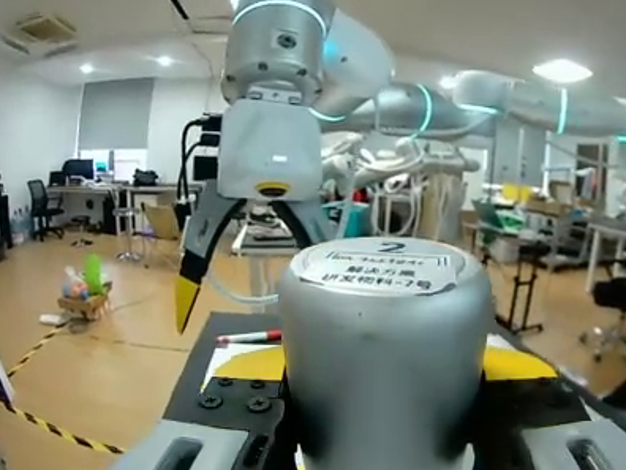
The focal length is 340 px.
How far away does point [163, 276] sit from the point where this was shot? 3.22 m
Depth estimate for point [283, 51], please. 0.25 m
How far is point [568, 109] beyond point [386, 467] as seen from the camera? 0.43 m
